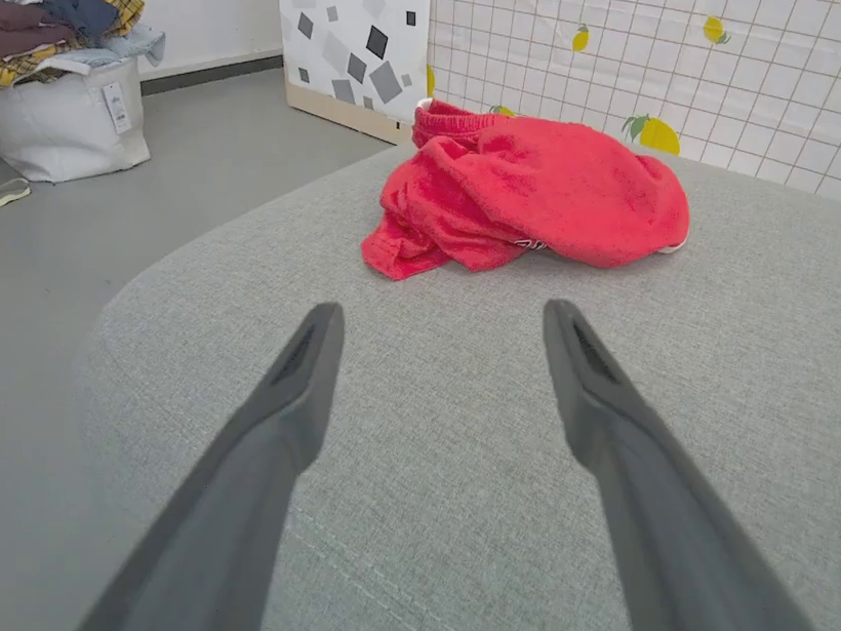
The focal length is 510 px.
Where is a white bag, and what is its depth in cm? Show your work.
Position in the image: (61, 126)
Opposite edges: (54, 79), (73, 180)
Apparent size = √((73 - 54)² + (180 - 79)²) = 103 px
Actual size ≈ 20.6 cm
Depth = focal length × actual size / apparent size = 510 × 20.6 / 103 = 102.0 cm
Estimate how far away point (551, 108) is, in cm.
100.4
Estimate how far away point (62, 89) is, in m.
0.979
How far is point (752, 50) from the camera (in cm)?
77.2
